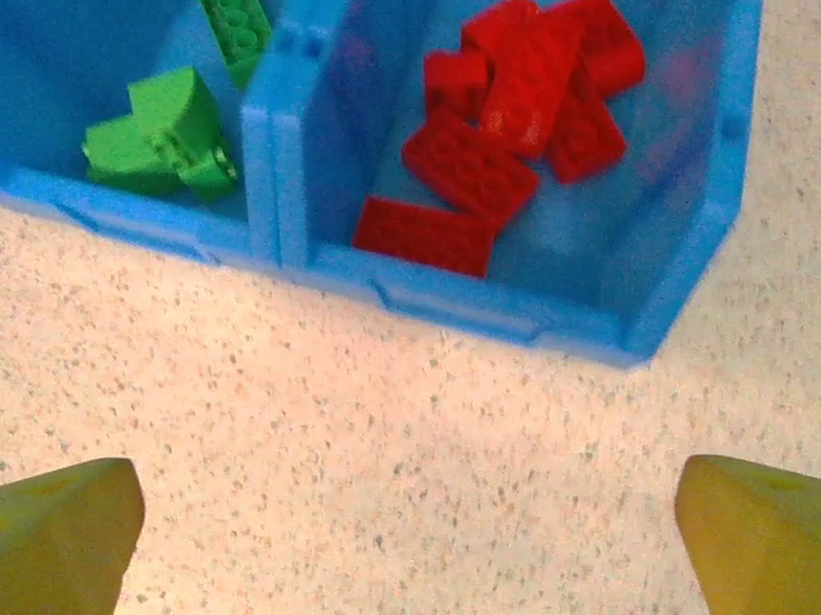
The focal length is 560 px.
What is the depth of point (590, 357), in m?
0.231
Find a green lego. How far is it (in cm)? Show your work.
Pixel: (241, 27)
Endpoints: (215, 39), (265, 19)
Size in pixels = √((265 − 215)² + (39 − 19)²) = 54 px
True size ≈ 3.0 cm
Distance = focal length × true size / size in pixels = 560 × 3.0 / 54 = 31.1 cm
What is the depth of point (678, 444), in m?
0.251
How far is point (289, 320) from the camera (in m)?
0.282
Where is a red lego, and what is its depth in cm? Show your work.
Pixel: (445, 240)
Endpoints: (360, 218), (491, 250)
Size in pixels = √((491 − 360)² + (250 − 218)²) = 135 px
True size ≈ 6.4 cm
Distance = focal length × true size / size in pixels = 560 × 6.4 / 135 = 26.5 cm
